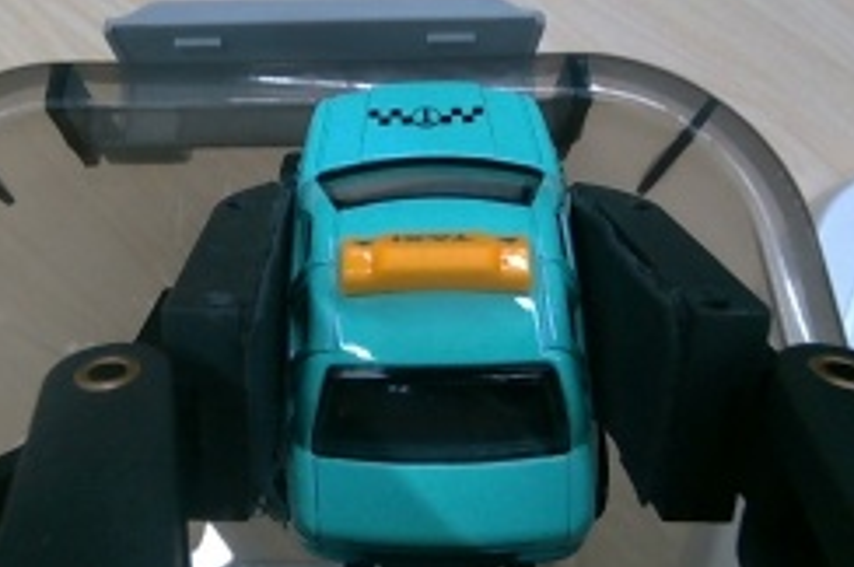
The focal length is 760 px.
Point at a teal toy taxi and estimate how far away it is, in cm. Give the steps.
Position in the image: (442, 446)
Edge pixels: (292, 327), (579, 327)
Apparent size = 579 − 292 = 287 px
True size ≈ 3.2 cm
Distance from the camera = focal length × true size ÷ apparent size = 760 × 3.2 ÷ 287 = 8.5 cm
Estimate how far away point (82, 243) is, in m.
0.176
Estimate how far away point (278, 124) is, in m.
0.151
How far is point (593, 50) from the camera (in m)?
0.289
